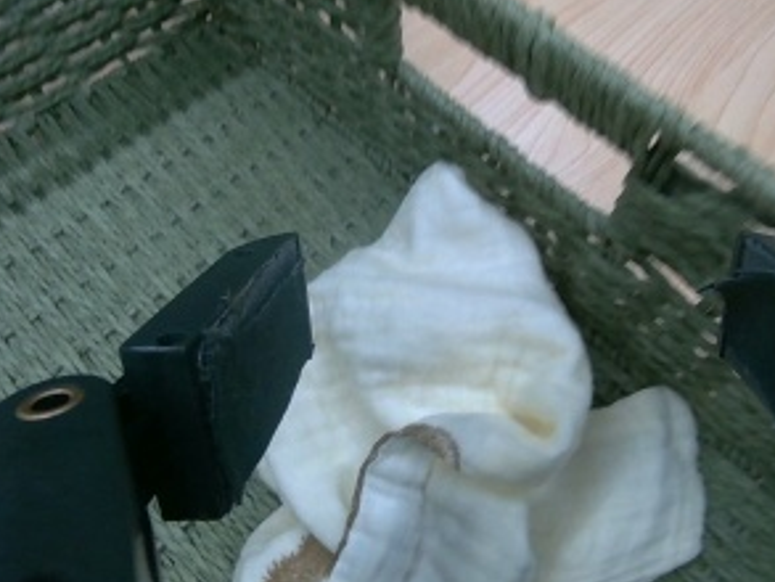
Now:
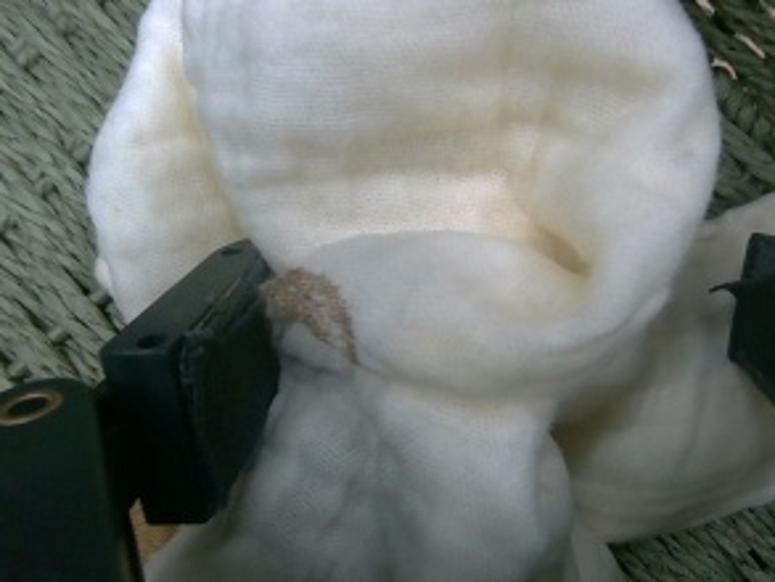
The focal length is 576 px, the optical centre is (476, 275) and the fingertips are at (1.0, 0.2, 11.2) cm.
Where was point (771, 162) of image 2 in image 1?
[628, 382]
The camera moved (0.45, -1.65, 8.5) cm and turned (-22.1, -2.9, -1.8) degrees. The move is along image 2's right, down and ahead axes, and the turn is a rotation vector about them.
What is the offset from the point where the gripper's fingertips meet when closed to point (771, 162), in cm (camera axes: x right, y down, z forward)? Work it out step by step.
Same point in image 1: (628, 382)
Lens distortion: small
Without the rotation = (628, 382) rotated by (22.1, 2.9, 1.8) degrees = (660, 162)
Disparity in x = 660 - 771 = -111 px
Pixels from centre = 660 - 476 = 184 px
Depth = (focal length * move right - pixels from centre * move ahead) / disparity = (576 * 0.45 - 184 * 8.5) / (-111) = (259.2 - 1564) / (-111) = -1304.8 / (-111) = 11.8 cm
Right of the camera = (x - centre x) * depth / focal length = (771 - 476) * 11.8 / 576 = 6.0 cm
Down from the camera = (y - centre y) * depth / focal length = (162 - 275) * 11.8 / 576 = -2.3 cm
From the fingertips = (right, down, depth) - fingertips = (6.0, -2.3, 11.8) - (1.0, 0.2, 11.2) = (5.0, -2.5, 0.6) cm
Between the fingers? no
